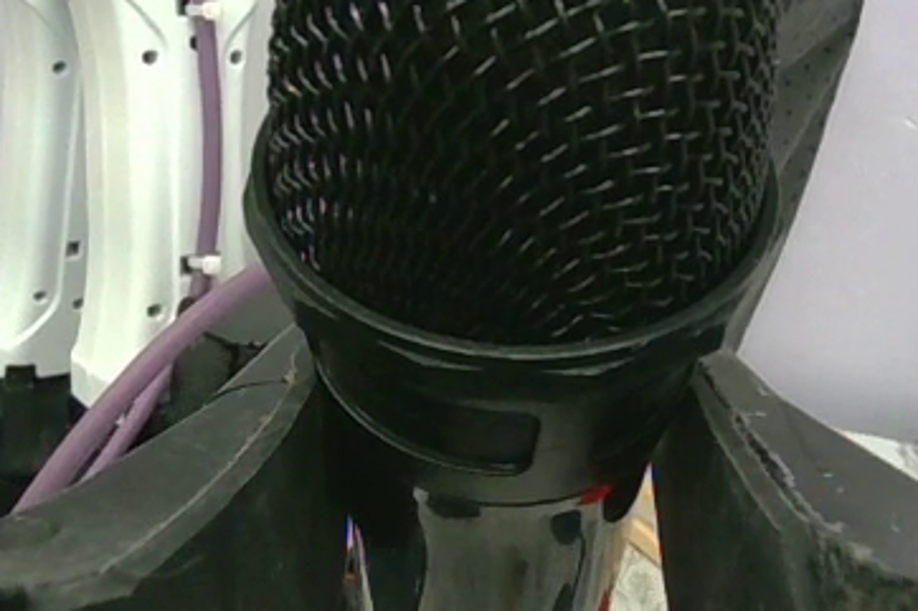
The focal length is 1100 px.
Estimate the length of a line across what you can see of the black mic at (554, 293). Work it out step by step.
Physical size: about 4.2 cm
Edges: (281, 290), (740, 296)
Size in the image = sqrt((740 - 281)^2 + (296 - 290)^2) = 459 px
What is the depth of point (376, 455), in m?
0.113
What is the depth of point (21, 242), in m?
0.478
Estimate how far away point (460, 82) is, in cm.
8.7
